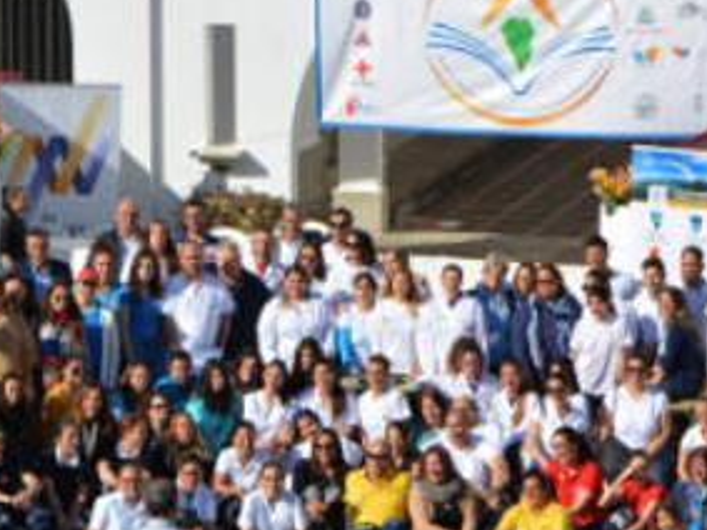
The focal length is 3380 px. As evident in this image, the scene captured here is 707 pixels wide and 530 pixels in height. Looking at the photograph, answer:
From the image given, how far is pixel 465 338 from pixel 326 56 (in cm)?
691

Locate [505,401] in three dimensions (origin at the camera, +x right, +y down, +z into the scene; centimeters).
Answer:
(93, 83, 2069)

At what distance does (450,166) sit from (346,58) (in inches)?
186

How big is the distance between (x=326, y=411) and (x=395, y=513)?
127 centimetres

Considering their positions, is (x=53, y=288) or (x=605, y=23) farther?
(x=605, y=23)

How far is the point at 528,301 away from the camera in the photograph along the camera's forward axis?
72.4ft

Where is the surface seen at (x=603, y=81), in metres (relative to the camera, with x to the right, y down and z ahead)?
(2.00, -1.47, 27.14)

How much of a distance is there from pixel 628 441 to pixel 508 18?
24.7ft

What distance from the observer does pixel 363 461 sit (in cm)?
2047

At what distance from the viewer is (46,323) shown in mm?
22226

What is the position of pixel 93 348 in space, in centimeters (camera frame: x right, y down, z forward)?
(-171, 55, 2225)

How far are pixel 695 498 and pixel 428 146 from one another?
13.0 metres

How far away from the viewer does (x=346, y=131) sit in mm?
30093

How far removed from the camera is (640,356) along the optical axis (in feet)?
69.3

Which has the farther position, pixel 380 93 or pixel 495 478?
pixel 380 93

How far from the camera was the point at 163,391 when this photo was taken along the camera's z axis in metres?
21.6

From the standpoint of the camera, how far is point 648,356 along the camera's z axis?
837 inches

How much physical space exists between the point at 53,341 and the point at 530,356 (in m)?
3.11

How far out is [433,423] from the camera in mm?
20576

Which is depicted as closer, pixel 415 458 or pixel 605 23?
pixel 415 458

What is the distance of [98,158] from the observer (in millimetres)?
26325
